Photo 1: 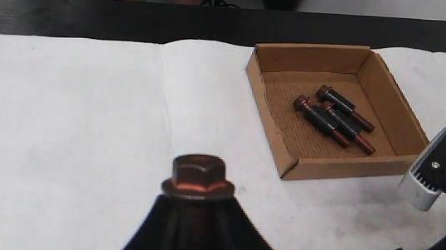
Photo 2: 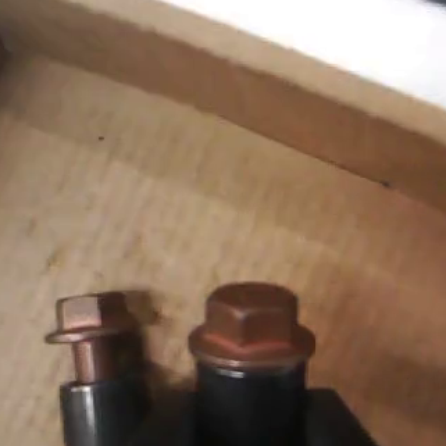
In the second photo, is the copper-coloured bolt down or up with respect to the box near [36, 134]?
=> down
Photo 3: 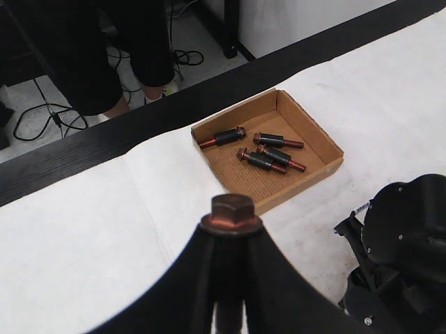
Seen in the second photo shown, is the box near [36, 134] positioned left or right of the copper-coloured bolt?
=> left
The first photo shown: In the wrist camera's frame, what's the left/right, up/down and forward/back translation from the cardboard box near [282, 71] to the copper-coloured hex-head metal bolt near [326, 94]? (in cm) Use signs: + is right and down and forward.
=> (+4.4, +2.9, -2.6)
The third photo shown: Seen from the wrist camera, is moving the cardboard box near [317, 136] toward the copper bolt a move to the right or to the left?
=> left
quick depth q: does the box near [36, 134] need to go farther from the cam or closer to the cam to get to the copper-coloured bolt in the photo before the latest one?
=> closer
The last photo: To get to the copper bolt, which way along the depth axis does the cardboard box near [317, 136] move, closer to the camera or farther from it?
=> closer
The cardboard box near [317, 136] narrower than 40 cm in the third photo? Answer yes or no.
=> yes
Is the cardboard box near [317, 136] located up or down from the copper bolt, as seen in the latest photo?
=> up
